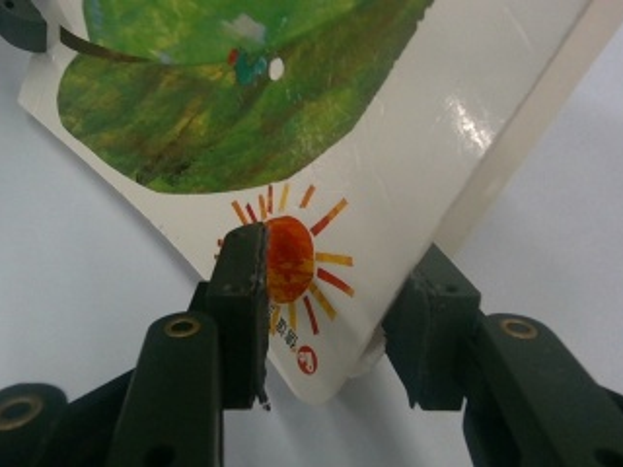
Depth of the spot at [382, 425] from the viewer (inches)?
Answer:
4.7 in
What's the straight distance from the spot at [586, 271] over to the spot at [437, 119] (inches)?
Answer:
3.5 in
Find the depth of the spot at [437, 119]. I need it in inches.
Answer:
3.2 in
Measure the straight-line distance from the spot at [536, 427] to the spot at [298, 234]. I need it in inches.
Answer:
2.3 in
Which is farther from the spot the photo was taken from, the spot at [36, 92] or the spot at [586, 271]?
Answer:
the spot at [36, 92]
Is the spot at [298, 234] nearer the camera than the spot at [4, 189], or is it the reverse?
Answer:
the spot at [298, 234]
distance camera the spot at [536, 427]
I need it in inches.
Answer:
2.1 in
